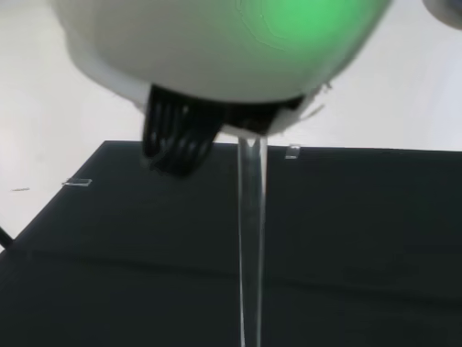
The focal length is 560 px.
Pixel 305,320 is 0 millimetres above the table.
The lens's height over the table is 437 millimetres.
